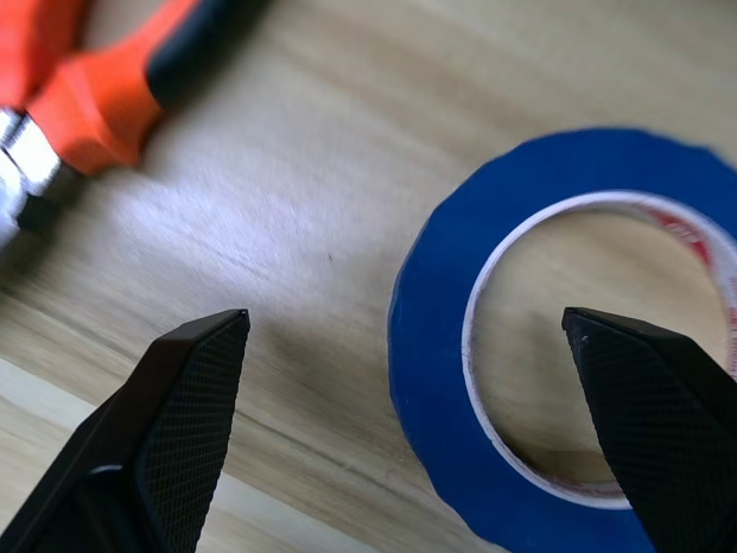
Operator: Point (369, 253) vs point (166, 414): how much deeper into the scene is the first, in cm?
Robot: ~6.1 centimeters
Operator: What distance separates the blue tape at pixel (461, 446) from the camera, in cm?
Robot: ~11.4 centimeters
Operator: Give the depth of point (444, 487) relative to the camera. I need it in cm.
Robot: ~11.5 centimeters
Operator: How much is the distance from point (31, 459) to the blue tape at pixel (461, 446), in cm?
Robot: ~11.0 centimeters
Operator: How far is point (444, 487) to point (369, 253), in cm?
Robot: ~6.1 centimeters
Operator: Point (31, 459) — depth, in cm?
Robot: ~11.7 centimeters
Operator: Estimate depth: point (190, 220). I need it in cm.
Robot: ~12.0 centimeters
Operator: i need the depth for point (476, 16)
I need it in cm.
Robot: ~13.1 centimeters
